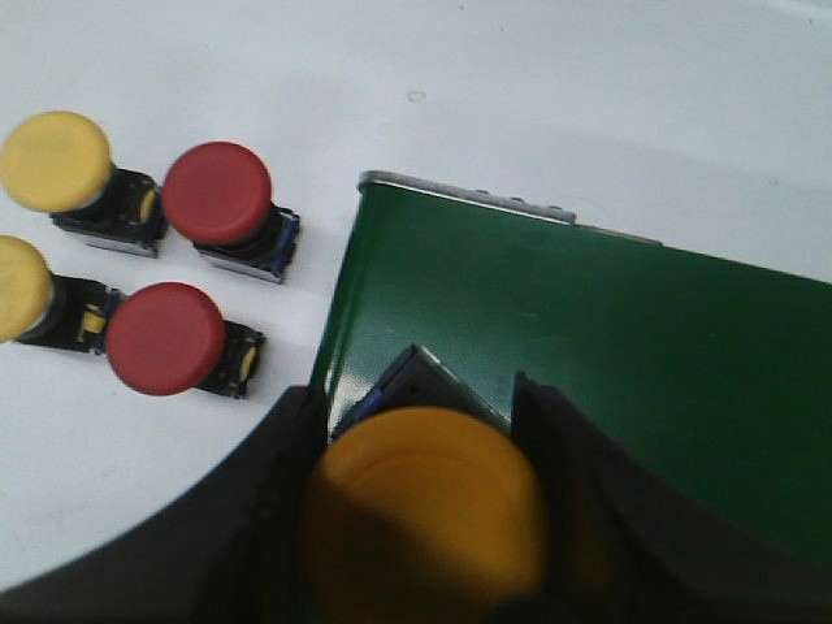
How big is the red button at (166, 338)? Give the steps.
Real size ~ 3.8 cm
Edges: (107, 338), (224, 338)
Size in pixels = 224 - 107 = 117 px
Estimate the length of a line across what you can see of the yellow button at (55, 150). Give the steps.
Real size ~ 3.6 cm
Edges: (55, 112), (55, 212)
Size in pixels = 212 - 112 = 100 px
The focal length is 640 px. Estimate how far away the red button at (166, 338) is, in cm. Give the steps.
Depth = focal length * real size / size in pixels = 640 * 3.8 / 117 = 20.8 cm
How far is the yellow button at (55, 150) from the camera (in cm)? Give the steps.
Depth = focal length * real size / size in pixels = 640 * 3.6 / 100 = 23.0 cm
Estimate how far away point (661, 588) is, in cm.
6.7
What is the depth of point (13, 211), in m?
0.295
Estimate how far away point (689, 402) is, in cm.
22.0
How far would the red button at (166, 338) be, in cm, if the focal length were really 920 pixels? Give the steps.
Depth = focal length * real size / size in pixels = 920 * 3.8 / 117 = 29.9 cm
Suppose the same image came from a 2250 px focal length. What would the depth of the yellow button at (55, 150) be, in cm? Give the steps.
Depth = focal length * real size / size in pixels = 2250 * 3.6 / 100 = 81.0 cm
